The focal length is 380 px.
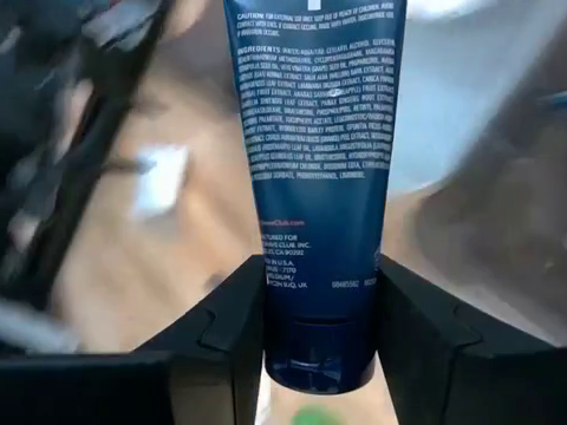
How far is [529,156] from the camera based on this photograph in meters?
0.240

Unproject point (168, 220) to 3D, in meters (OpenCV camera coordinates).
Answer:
(-0.133, 0.009, 0.446)

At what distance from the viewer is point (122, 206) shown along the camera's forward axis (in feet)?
1.648

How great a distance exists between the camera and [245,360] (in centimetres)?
6.8

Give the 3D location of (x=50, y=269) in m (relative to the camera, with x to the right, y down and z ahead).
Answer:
(-0.350, 0.086, 0.577)

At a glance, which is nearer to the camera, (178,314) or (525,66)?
(525,66)

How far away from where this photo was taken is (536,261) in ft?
0.769

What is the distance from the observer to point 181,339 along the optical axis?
63 millimetres

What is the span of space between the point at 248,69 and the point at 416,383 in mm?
75

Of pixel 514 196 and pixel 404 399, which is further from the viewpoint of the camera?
pixel 514 196

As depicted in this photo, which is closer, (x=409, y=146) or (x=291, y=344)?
(x=291, y=344)

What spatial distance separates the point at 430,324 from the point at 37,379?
0.062 meters

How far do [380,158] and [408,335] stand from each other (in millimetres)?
39

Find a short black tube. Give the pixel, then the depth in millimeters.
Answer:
(319,177), 83 millimeters

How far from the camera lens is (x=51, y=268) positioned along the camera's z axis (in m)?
0.577

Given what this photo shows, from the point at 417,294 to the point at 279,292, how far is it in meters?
0.030

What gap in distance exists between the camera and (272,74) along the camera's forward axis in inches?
3.21

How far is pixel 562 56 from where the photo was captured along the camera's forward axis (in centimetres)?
22.3
